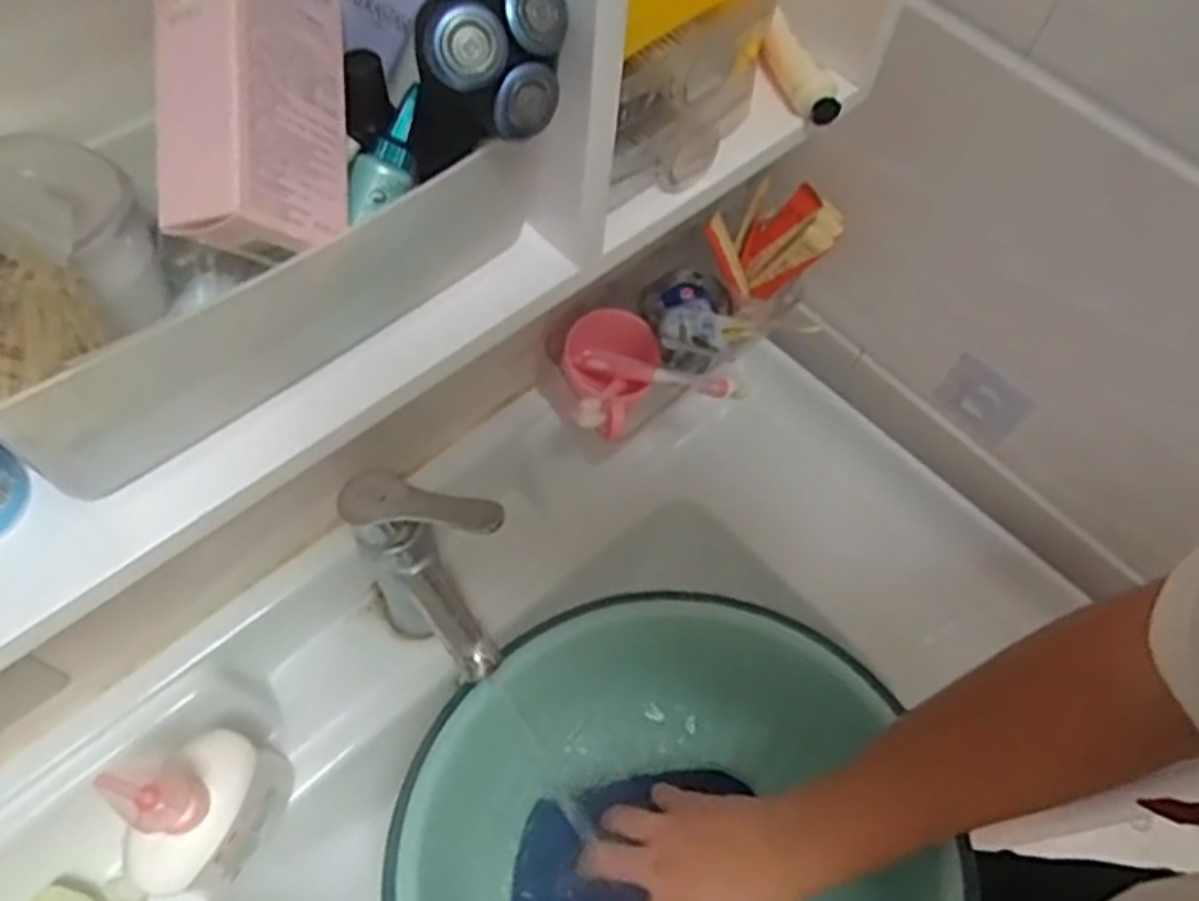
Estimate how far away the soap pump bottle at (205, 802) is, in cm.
52.9
